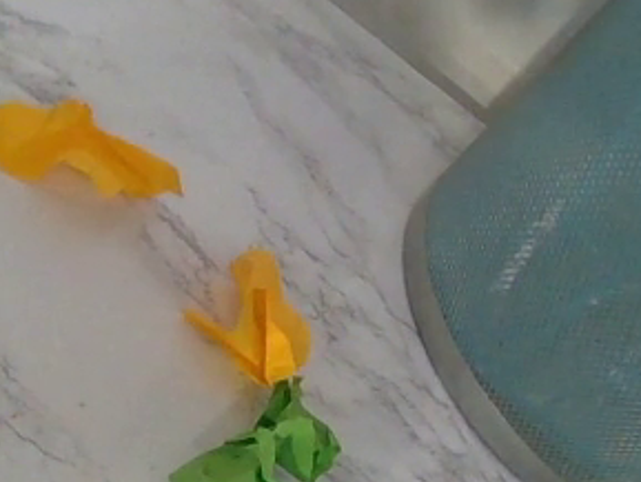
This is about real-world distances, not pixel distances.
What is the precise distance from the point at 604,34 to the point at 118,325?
0.231m

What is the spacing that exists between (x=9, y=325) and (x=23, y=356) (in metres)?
0.012

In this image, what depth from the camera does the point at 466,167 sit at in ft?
1.394

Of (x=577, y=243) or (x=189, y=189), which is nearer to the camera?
(x=577, y=243)

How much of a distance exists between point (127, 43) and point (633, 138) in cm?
22.6

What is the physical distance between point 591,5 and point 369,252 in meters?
0.223

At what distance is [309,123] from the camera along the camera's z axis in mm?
452

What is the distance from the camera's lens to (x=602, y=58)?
1.185 ft

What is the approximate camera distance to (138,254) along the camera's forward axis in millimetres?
340

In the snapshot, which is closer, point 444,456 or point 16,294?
point 16,294

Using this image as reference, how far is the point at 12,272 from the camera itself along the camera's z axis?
0.994ft

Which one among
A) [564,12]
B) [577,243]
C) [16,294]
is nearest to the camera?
[16,294]

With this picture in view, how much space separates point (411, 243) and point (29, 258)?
0.634 feet

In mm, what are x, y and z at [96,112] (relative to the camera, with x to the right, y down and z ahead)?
(-95, -54, 369)

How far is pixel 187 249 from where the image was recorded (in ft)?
1.167

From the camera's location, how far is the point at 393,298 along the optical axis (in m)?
0.415

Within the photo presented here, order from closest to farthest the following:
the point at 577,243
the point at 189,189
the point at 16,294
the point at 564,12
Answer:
the point at 16,294 < the point at 577,243 < the point at 189,189 < the point at 564,12

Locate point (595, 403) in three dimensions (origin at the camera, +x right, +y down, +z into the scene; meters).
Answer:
(0.113, 0.067, 0.354)

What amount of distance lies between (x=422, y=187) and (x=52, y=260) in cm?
22.9

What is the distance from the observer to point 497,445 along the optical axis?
391mm

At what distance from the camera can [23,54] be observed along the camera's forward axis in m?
0.363

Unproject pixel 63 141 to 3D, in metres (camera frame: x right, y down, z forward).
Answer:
(-0.096, -0.037, 0.325)

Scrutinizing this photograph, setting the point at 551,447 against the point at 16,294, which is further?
the point at 551,447
